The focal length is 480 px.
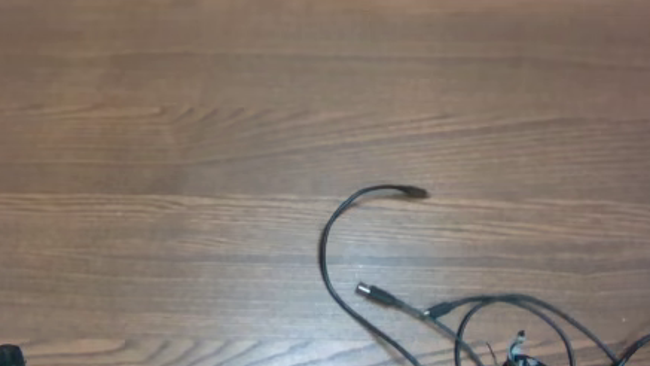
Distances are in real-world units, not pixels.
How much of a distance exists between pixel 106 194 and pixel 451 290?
39.8cm

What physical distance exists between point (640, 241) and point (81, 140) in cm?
66.7

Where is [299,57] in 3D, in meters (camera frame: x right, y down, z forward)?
(-0.036, -0.167, 0.654)

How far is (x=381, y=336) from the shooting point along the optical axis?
0.494m

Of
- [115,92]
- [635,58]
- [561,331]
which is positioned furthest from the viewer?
[635,58]

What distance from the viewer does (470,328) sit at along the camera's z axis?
0.520 m

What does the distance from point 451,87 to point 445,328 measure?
1.046 feet

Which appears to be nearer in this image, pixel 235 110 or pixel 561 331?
pixel 561 331

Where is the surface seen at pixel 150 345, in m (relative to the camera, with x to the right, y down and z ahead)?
(-0.174, 0.163, 0.460)

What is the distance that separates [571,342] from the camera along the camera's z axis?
52.9cm

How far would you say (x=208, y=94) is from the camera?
0.606 m

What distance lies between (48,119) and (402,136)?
1.429ft

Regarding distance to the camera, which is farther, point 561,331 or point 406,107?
point 406,107

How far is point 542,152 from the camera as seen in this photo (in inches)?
25.08

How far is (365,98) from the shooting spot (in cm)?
63.7

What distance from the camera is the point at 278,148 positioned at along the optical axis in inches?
23.04

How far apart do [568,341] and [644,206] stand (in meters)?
0.209

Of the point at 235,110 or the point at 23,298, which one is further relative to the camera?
the point at 235,110

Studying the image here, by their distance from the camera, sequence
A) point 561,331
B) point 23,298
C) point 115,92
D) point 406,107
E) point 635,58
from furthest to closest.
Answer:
1. point 635,58
2. point 406,107
3. point 115,92
4. point 561,331
5. point 23,298

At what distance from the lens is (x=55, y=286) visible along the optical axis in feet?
1.544

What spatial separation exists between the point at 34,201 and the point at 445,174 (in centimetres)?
47.8

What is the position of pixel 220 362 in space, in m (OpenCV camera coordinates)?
(-0.103, 0.178, 0.464)

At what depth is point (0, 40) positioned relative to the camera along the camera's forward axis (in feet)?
1.967
